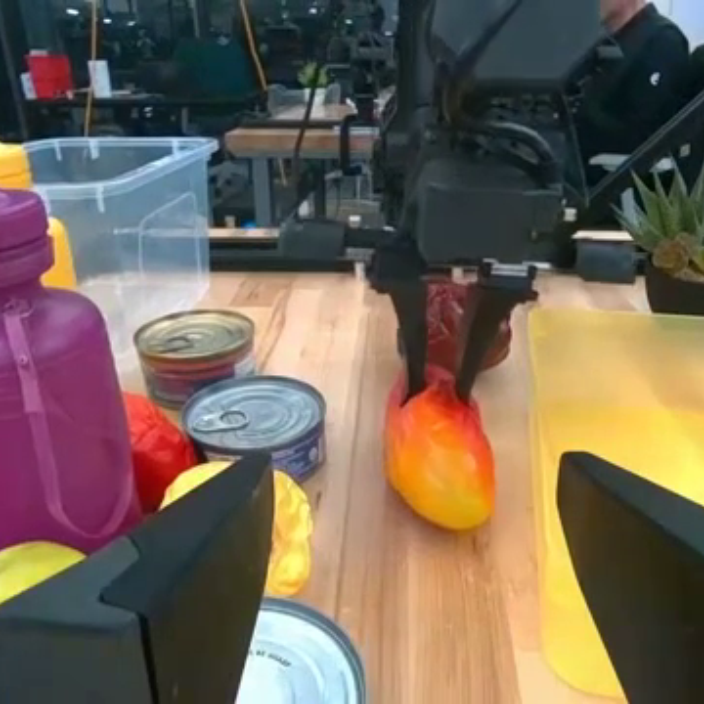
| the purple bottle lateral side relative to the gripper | Left. |
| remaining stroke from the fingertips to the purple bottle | 10.4 centimeters. |
